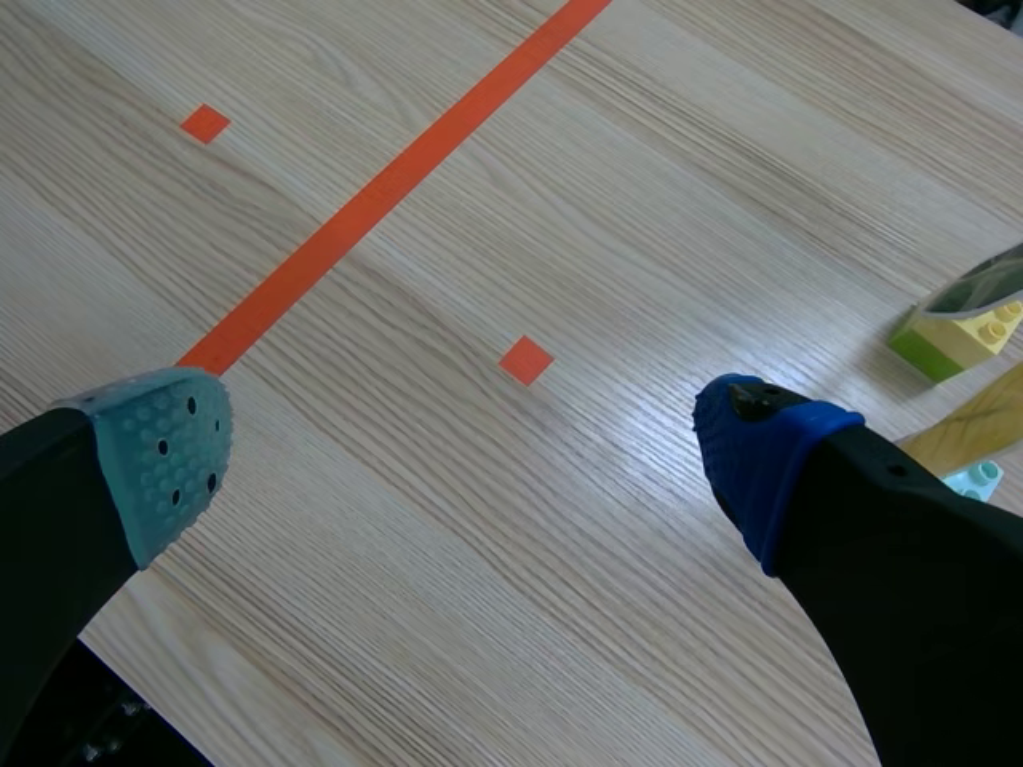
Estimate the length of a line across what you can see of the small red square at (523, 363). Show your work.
True size ≈ 2.0 cm
Opposite edges: (513, 377), (537, 347)
Size in pixels = sqrt((537 - 513)^2 + (377 - 347)^2) = 38 px
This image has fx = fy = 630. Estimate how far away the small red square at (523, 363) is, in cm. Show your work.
Depth = focal length * true size / size in pixels = 630 * 2.0 / 38 = 33.2 cm
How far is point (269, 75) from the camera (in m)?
0.357
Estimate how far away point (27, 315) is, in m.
0.293
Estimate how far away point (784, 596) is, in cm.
28.8
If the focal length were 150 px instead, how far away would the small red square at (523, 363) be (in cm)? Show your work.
Depth = focal length * true size / size in pixels = 150 * 2.0 / 38 = 7.9 cm
